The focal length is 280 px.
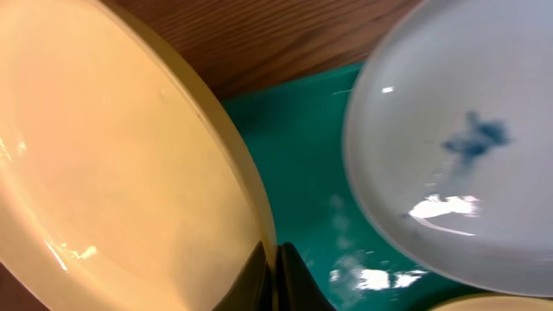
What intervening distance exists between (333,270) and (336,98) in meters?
0.145

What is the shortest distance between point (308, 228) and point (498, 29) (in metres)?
0.185

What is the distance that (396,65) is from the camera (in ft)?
0.570

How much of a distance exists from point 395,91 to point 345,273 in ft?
0.505

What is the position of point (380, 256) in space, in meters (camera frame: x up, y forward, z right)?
(-0.081, 0.221, 0.084)

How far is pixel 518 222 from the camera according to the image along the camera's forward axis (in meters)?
0.174

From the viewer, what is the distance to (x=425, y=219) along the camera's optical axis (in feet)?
0.642

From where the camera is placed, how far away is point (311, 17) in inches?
8.22

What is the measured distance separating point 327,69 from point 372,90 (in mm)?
44

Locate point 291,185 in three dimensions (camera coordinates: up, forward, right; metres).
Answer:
(-0.026, 0.240, 0.015)

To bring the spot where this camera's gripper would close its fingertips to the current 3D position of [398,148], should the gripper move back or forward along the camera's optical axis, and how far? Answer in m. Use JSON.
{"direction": "forward", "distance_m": 0.095}

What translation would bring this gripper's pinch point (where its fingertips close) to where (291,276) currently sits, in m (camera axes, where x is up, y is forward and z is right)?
(0.005, -0.027, 0.004)

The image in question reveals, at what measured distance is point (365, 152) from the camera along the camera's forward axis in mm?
193

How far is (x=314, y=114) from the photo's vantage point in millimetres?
219

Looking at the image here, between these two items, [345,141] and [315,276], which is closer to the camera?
[345,141]

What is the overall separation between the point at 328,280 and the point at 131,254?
6.64 inches

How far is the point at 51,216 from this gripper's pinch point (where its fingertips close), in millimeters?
133

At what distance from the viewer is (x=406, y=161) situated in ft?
0.624

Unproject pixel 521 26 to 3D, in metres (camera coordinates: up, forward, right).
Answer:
(0.068, 0.148, 0.131)

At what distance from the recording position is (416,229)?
0.198 m

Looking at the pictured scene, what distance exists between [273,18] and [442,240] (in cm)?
20.6

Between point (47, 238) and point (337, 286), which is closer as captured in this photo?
point (47, 238)

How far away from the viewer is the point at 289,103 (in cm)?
22.6

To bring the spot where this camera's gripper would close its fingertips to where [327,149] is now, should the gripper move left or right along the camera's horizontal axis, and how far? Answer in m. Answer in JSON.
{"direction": "right", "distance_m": 0.042}

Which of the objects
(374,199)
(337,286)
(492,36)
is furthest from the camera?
(337,286)

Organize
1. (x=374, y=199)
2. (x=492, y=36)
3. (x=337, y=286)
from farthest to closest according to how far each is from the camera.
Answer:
(x=337, y=286) > (x=374, y=199) > (x=492, y=36)
